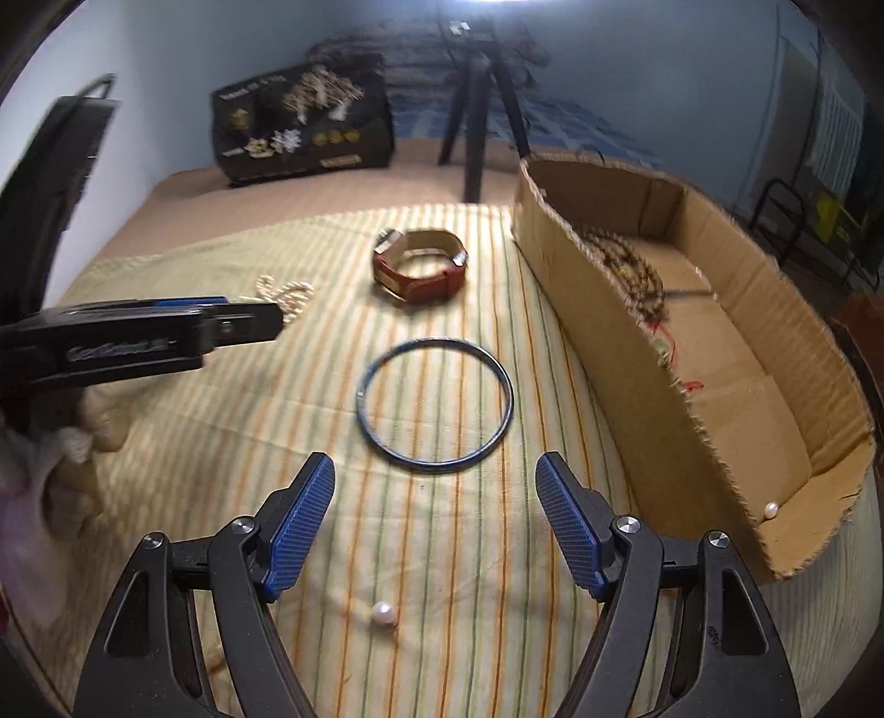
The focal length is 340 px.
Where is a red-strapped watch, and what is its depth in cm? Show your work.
Position in the image: (415, 290)
Edge pixels: (373, 266), (466, 266)
Size in the image = 466 − 373 = 93 px
Physical size ≈ 5.3 cm
Distance from the camera = focal length × physical size / size in the image = 340 × 5.3 / 93 = 19.4 cm
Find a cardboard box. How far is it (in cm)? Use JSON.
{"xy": [698, 432], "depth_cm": 7.2}
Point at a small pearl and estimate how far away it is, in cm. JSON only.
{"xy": [382, 612], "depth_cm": 9.3}
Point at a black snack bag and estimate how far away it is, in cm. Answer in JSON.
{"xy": [299, 120], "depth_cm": 29.1}
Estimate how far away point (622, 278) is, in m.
0.186
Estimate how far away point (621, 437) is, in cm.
12.6
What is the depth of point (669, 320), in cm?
17.6
